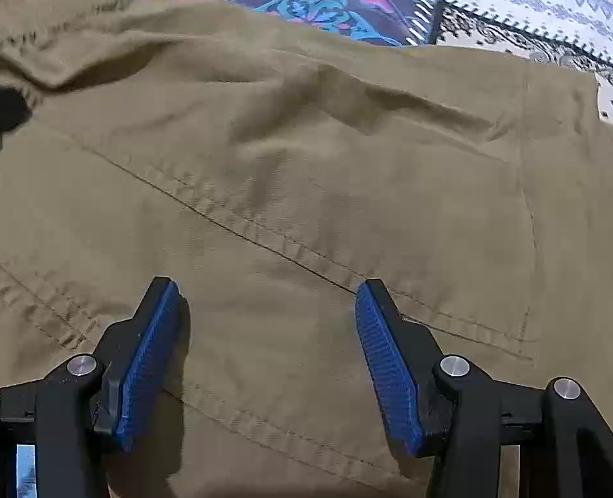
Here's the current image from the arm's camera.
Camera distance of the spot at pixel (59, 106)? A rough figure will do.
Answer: 15 cm
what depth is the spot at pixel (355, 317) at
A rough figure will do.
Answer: 12 cm
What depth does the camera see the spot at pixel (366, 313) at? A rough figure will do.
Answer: 11 cm
